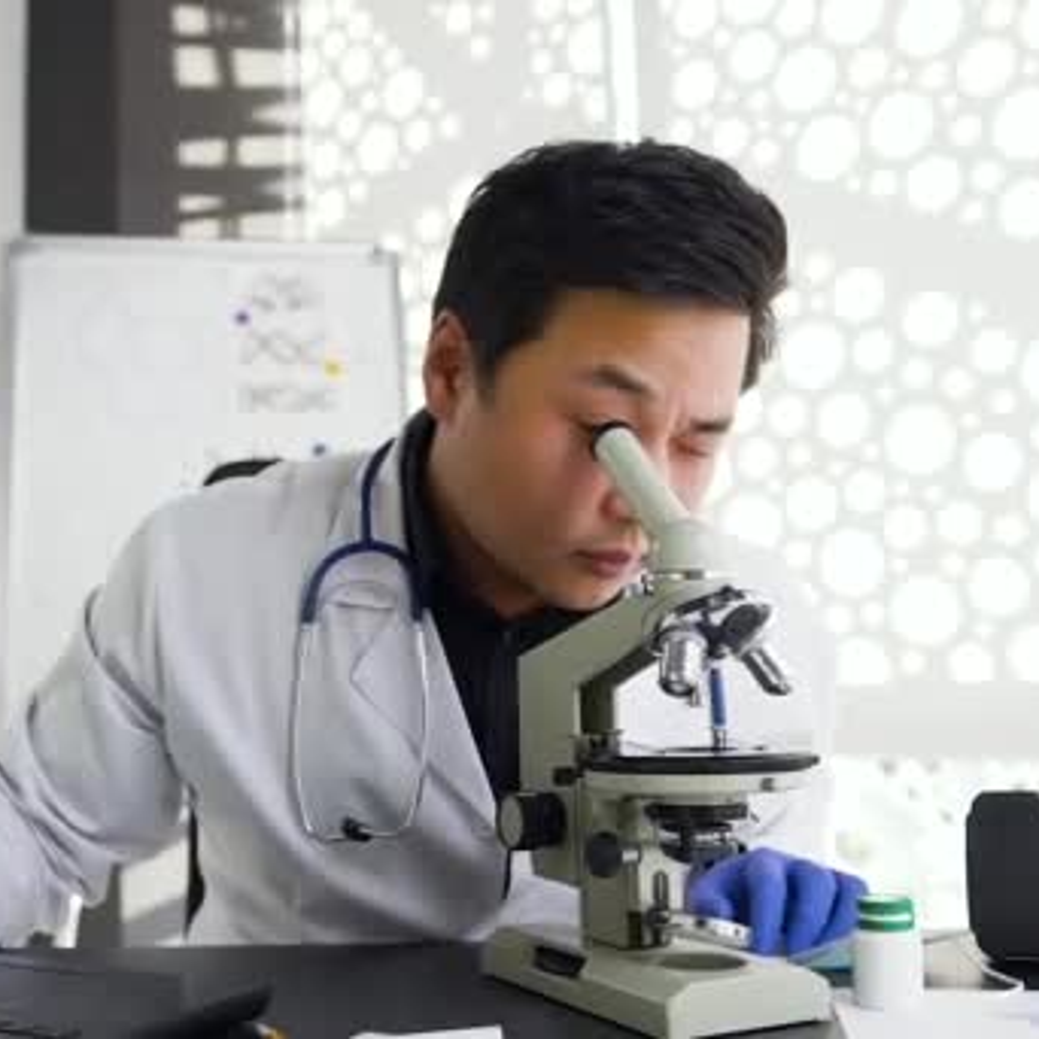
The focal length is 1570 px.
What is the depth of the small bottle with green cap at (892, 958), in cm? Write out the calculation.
Edges: (888, 893), (888, 1009)
Actual size ~ 7.8 cm
Apparent size = 1009 - 893 = 116 px
Depth = focal length * actual size / apparent size = 1570 * 7.8 / 116 = 105.6 cm
